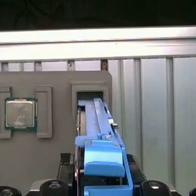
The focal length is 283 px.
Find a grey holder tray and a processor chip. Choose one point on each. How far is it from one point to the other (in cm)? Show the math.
Grey holder tray: at (48, 156), depth ≈ 33.4 cm
Processor chip: at (20, 113), depth ≈ 32.0 cm
Offset across the image ≈ 6.1 cm
Depth offset = 33.4 − 32.0 = 1.4 cm
Total distance = √(offset across the image² + depth offset²) = √(6.1² + 1.4²) = 6.3 cm
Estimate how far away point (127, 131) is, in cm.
34.4
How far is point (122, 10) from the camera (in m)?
1.18
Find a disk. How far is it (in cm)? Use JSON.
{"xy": [97, 121], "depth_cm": 19.4}
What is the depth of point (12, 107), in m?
0.32
